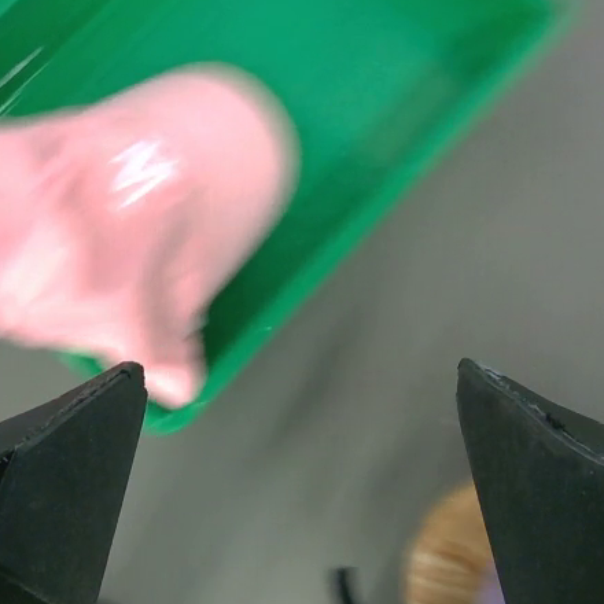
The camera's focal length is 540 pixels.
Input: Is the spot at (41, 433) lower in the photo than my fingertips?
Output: Yes.
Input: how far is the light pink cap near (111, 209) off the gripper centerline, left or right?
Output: About 9.2cm to the left.
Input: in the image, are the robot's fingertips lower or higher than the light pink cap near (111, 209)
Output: In the image, the robot's fingertips appear lower than the light pink cap near (111, 209).
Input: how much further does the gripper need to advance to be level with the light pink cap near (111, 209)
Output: Roughly 12.2cm.
